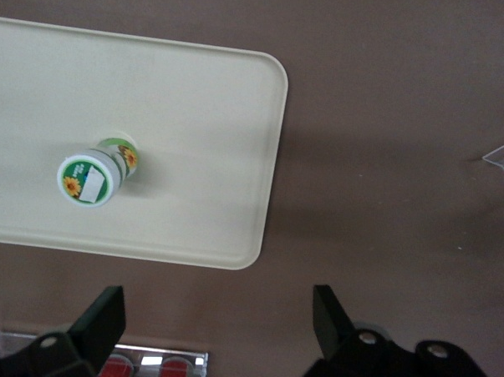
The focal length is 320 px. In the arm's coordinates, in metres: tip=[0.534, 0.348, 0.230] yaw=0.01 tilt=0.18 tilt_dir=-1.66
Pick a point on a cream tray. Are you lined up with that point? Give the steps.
Cream tray: pixel (202, 143)
Where the gripper would land: (236, 160)
Error right in the image ~ -0.039 m
Error up in the image ~ 0.021 m
Image right, in the arm's axes = (cos(yaw), sin(yaw)) = (cos(0.01), sin(0.01)) = (1.000, 0.010)
Image up, in the arm's axes = (-sin(yaw), cos(yaw)) = (-0.010, 1.000)
Move = error right * image right + error up * image up = -0.039 * (1.000, 0.010) + 0.021 * (-0.010, 1.000) = (-0.039, 0.021) m
Target = tip + move = (0.534, 0.348) + (-0.039, 0.021) = (0.495, 0.369) m
Length of the move = sqrt((-0.039)**2 + 0.021**2) = 0.044 m
Lined up (within 0.02 m)? 0.044 >= 0.02, so no
